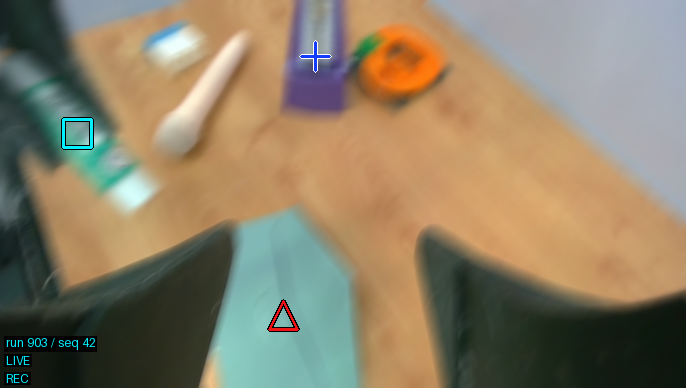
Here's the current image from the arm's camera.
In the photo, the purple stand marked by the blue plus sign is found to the left of the gripper.
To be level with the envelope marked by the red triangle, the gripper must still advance 2.1 inches.
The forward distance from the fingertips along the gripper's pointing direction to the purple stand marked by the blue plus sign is 13.6 inches.
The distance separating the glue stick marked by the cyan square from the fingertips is 4.4 inches.
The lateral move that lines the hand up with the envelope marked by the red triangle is 2.1 inches to the left.
